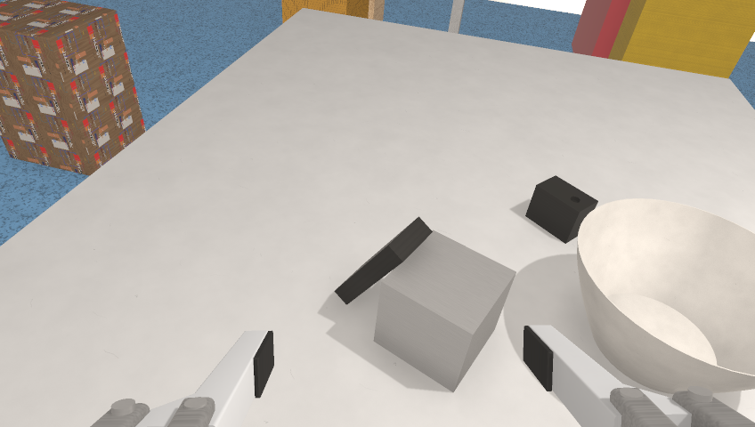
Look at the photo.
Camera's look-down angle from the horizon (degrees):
39
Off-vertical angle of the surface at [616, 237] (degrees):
24
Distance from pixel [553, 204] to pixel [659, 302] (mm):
170
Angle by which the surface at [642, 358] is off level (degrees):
65
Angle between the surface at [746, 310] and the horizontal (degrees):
63
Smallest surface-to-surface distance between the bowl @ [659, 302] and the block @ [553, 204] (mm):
63
